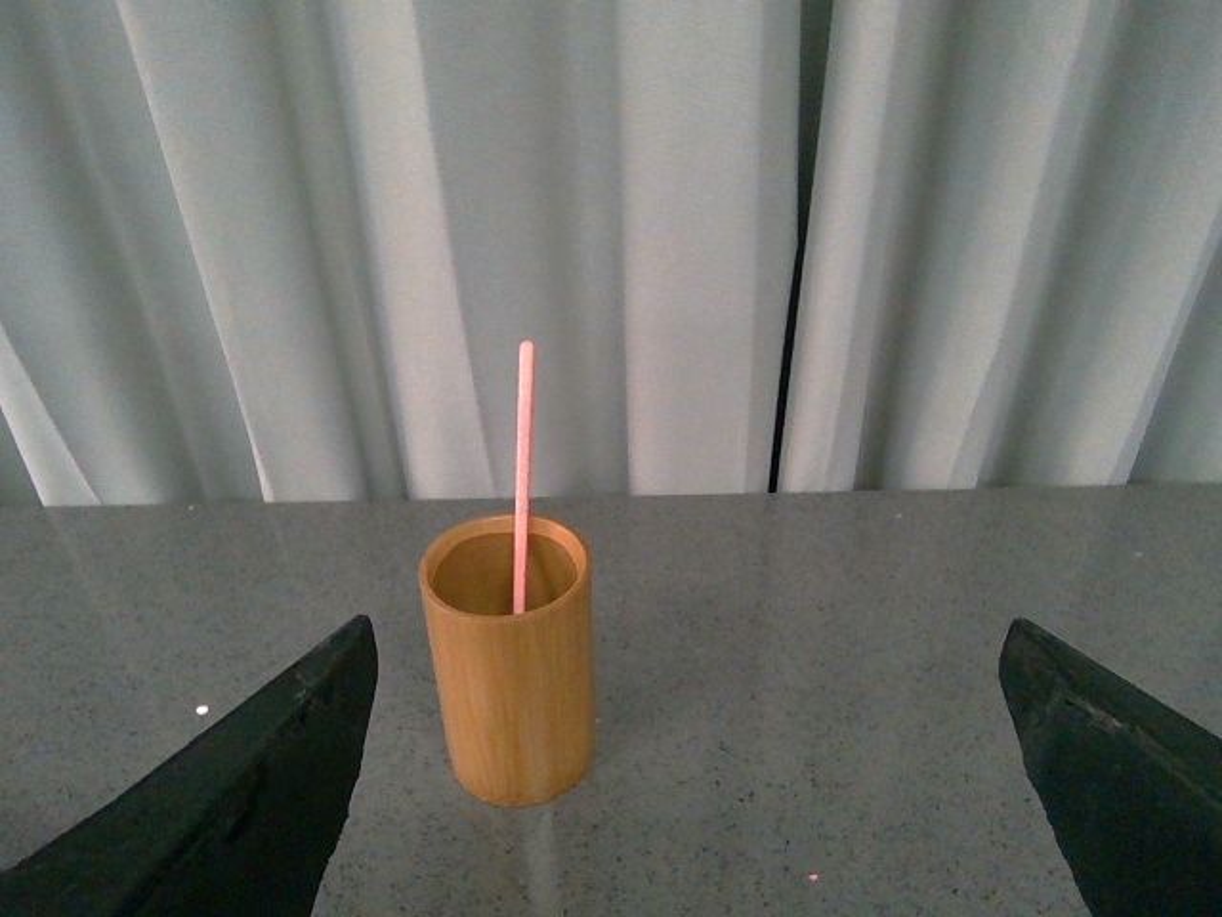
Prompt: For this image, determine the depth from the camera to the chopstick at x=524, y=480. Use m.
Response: Approximately 0.394 metres

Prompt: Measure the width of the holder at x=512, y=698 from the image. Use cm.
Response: Approximately 7.5 centimetres

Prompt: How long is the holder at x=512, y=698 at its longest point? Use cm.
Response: Approximately 14.8 centimetres

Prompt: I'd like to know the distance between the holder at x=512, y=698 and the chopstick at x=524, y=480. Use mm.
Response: Approximately 109 millimetres

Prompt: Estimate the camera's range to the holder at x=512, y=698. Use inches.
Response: Approximately 13.9 inches

